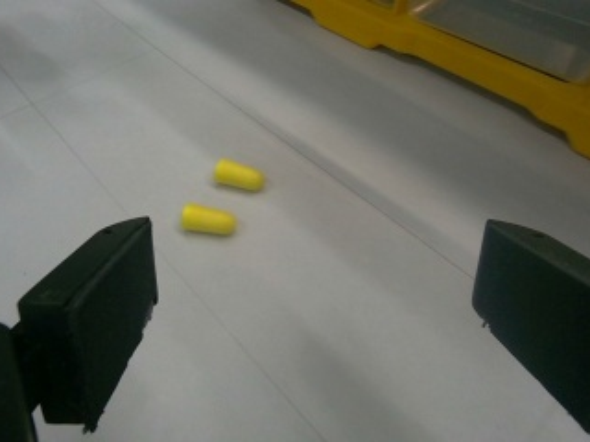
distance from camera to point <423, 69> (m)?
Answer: 0.269 m.
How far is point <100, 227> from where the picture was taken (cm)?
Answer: 19.2 cm.
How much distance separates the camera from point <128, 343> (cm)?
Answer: 8.0 cm.
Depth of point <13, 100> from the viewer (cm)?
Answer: 25.0 cm.
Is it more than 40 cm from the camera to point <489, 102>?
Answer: No.
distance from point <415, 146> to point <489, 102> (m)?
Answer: 0.064 m.
